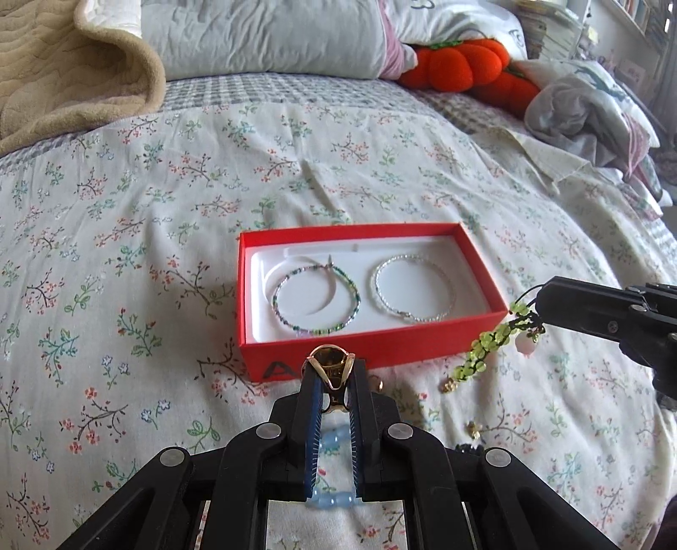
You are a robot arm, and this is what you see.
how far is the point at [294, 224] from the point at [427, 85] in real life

The actual distance between the point at [427, 85] and the point at [294, 224] is close to 687 mm.

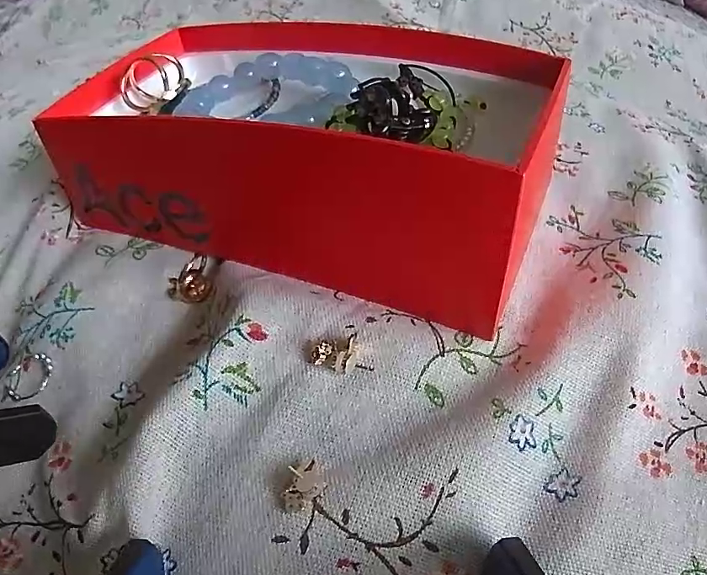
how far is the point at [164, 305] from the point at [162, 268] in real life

The actual distance between the point at [162, 268] and the point at [164, 305] is close to 19 mm.

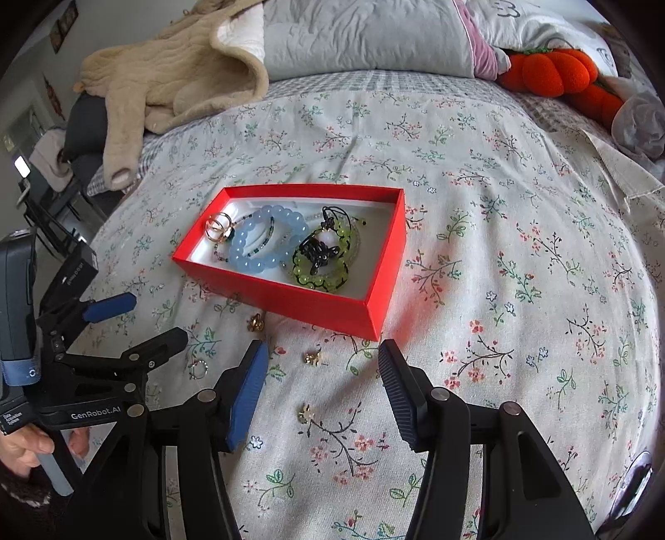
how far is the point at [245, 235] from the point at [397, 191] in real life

The actual distance between the point at [397, 191] and the point at [245, 235] is close to 131 mm.

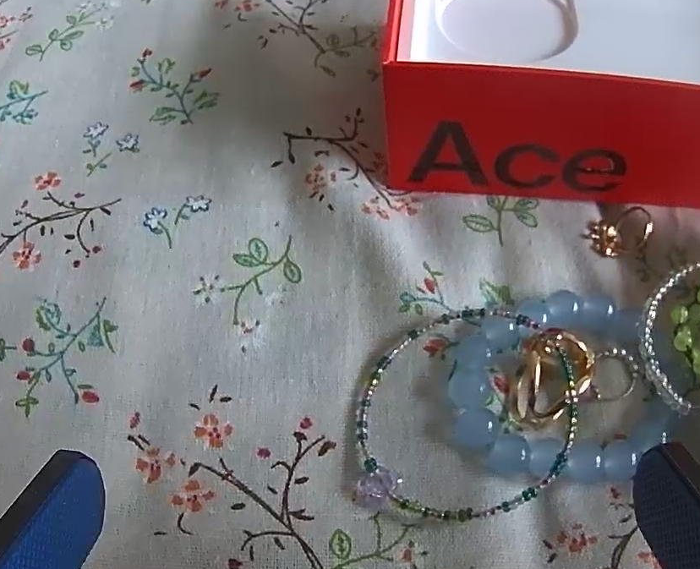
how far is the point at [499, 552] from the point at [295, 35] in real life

The actual distance between the point at [295, 35] and the point at [499, 552] is close to 214 mm.

